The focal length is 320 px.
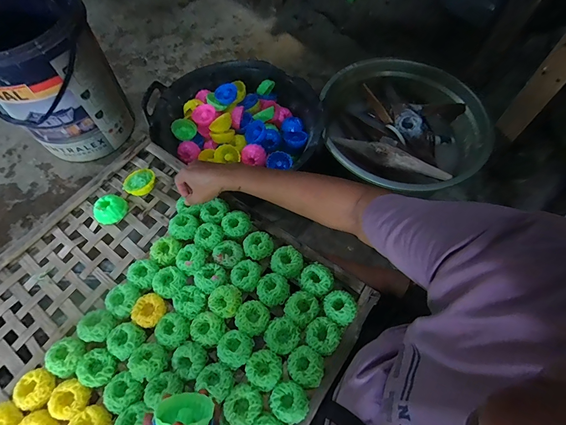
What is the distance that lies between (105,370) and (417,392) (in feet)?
1.405

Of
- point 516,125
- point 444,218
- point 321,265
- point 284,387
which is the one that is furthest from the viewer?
point 516,125

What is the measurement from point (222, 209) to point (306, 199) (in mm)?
183

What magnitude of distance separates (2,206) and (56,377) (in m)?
0.654

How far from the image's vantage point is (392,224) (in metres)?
0.368

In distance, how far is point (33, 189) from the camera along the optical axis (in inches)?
35.63

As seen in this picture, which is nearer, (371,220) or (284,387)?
(371,220)

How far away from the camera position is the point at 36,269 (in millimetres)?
572

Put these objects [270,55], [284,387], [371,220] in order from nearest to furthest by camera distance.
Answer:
[371,220] → [284,387] → [270,55]

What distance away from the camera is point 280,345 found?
46.8 centimetres

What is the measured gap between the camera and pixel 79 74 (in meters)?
0.742

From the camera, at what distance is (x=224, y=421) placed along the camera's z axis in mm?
433

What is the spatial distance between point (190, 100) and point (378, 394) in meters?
0.774

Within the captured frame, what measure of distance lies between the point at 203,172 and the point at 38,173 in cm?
69.6

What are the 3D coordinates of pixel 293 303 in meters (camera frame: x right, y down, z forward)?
(0.017, 0.140, 0.494)

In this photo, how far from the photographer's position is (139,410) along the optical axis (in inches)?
17.40

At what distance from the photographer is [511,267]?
0.733ft

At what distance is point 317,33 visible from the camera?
46.65 inches

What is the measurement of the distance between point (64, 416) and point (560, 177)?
3.721 ft

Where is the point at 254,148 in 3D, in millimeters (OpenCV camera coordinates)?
(-68, -151, 761)

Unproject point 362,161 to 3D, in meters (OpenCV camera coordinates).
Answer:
(0.202, -0.130, 0.810)

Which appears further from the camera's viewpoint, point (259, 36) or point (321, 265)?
point (259, 36)

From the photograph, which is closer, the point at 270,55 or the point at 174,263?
the point at 174,263
